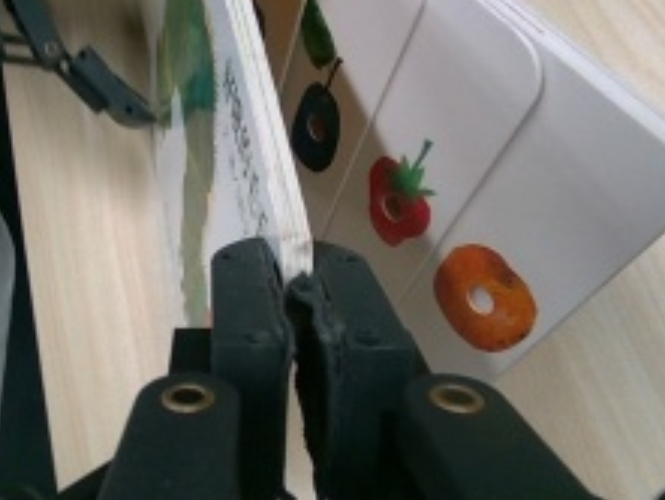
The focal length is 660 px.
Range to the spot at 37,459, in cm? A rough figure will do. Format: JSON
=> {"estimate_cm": 30}
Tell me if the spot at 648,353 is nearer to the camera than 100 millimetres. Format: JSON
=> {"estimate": false}
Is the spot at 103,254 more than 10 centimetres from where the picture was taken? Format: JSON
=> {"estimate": true}
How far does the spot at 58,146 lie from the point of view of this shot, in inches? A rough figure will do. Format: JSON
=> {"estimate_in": 11}
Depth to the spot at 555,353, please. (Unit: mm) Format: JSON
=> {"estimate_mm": 230}
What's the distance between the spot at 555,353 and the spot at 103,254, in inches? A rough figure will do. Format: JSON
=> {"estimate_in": 7}
